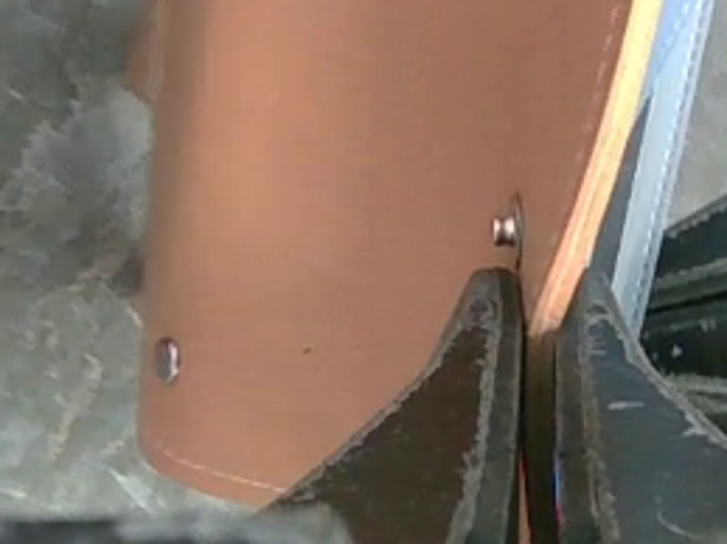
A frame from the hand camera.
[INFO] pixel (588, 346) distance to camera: 0.114 m.
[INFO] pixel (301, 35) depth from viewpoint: 0.133 m.
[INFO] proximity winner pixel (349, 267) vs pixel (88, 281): Pixel (349, 267).
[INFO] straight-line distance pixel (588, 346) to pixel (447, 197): 0.024 m.
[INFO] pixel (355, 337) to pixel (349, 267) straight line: 0.008 m.
